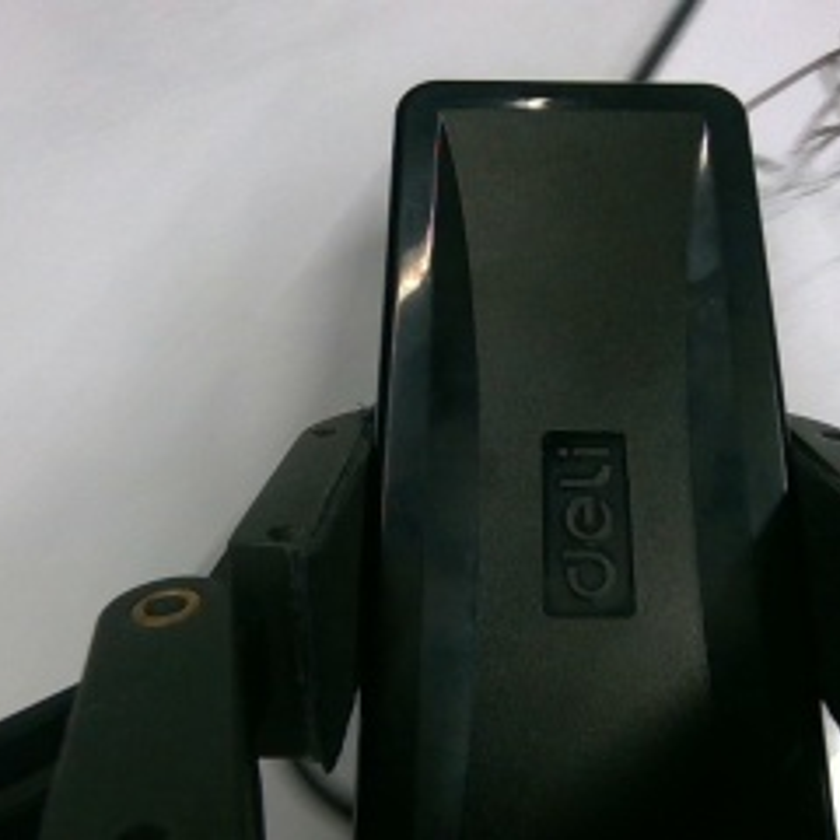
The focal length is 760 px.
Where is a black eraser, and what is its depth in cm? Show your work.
Position in the image: (582, 474)
Edges: (379, 460), (782, 460)
Size in pixels = 782 − 379 = 403 px
True size ≈ 4.2 cm
Depth = focal length × true size ÷ size in pixels = 760 × 4.2 ÷ 403 = 7.9 cm
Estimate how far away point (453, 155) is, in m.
0.091
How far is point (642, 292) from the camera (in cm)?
8.5
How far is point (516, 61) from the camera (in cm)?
15.0
